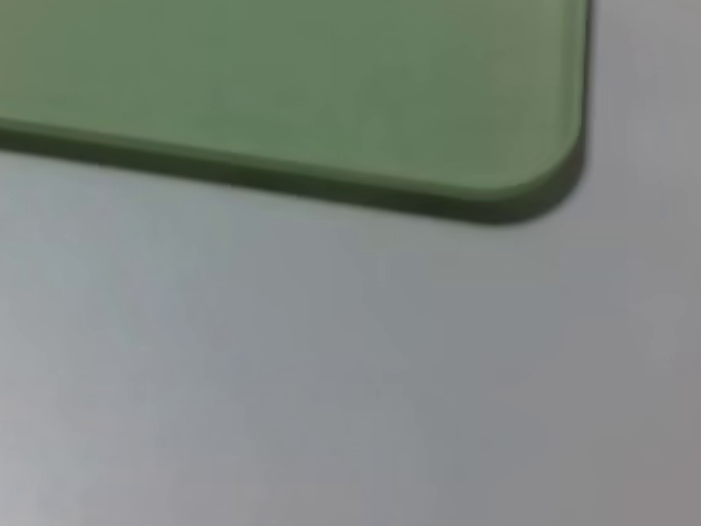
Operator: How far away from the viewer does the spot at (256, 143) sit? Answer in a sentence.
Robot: The z-distance from the camera to the spot at (256, 143) is 370 millimetres.
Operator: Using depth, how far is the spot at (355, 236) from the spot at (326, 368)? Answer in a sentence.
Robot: As the crow flies, the spot at (355, 236) to the spot at (326, 368) is 42 millimetres.
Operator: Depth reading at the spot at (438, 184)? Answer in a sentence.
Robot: The distance from the camera to the spot at (438, 184) comes out to 364 millimetres.
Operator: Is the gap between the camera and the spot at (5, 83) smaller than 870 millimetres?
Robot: yes
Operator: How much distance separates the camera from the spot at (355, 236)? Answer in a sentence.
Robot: The depth of the spot at (355, 236) is 364 millimetres.
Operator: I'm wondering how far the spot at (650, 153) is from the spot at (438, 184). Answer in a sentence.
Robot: Between the spot at (438, 184) and the spot at (650, 153), the distance is 66 millimetres.
